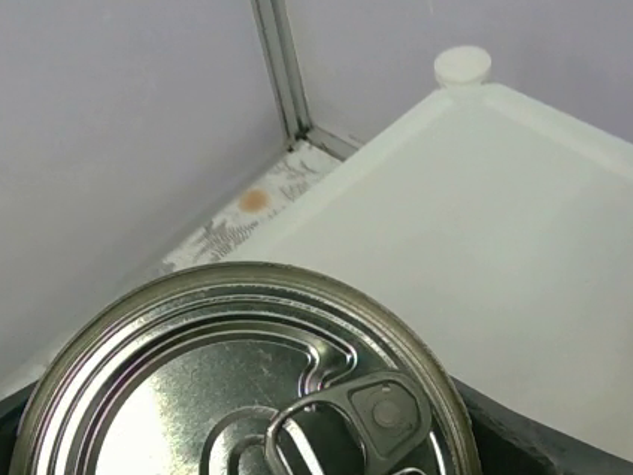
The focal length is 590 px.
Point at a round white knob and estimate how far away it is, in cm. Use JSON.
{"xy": [462, 64], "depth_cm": 37.6}
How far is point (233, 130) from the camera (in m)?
0.806
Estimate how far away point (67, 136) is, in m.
0.648
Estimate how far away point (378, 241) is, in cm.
32.9
